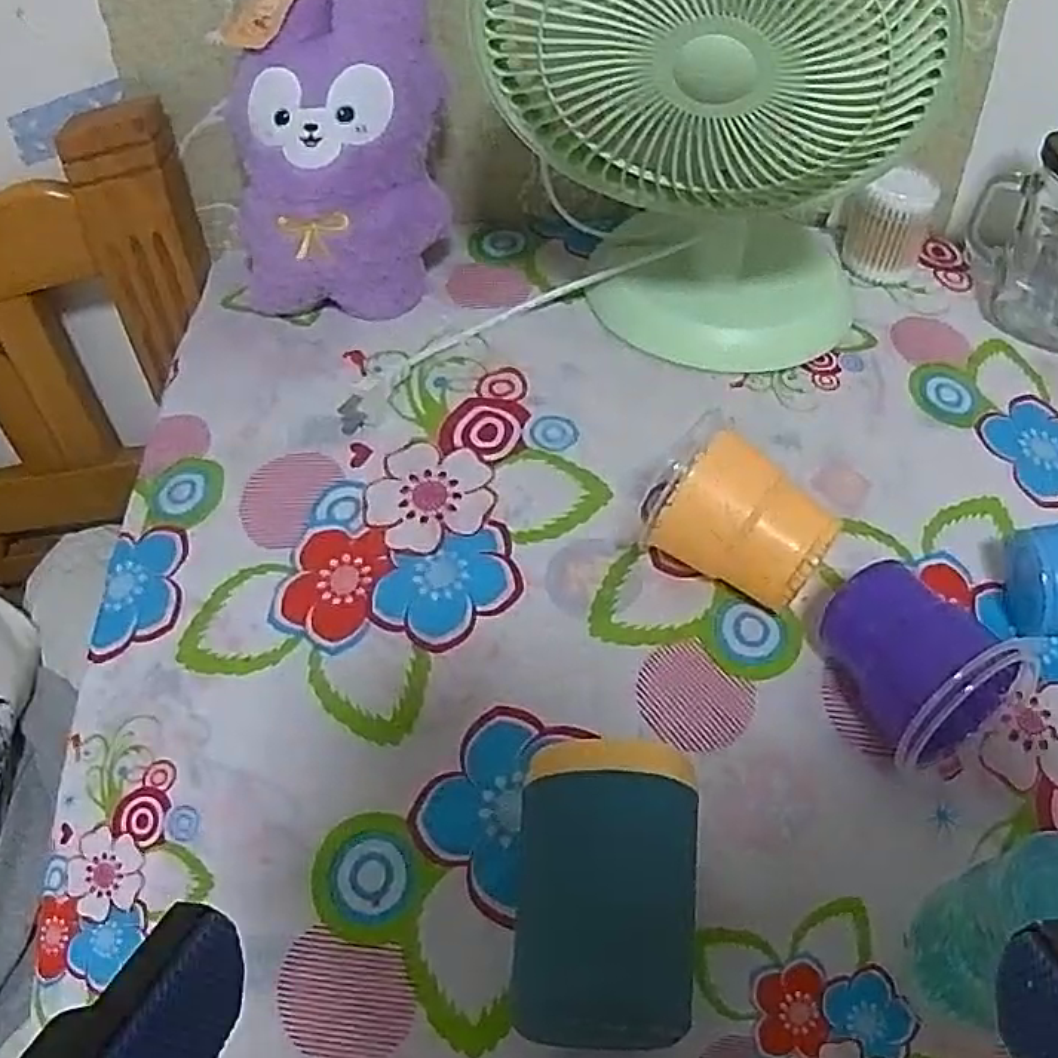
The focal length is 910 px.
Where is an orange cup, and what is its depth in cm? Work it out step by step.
Location: (732, 517)
Endpoints: (669, 472), (823, 556)
Span in pixels = sqrt((823 - 669)**2 + (556 - 472)**2) = 175 px
Actual span ~ 7.7 cm
Distance from the camera = focal length * actual span / span in pixels = 910 * 7.7 / 175 = 40.0 cm
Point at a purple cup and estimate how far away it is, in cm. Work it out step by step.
Location: (913, 656)
Endpoints: (867, 716), (949, 601)
Span in pixels = sqrt((949 - 867)**2 + (716 - 601)**2) = 141 px
Actual span ~ 6.0 cm
Distance from the camera = focal length * actual span / span in pixels = 910 * 6.0 / 141 = 38.7 cm
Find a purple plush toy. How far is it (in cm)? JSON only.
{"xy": [336, 115], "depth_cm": 44.3}
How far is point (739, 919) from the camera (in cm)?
35.7
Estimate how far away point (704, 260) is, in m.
0.529
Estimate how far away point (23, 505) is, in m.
0.727
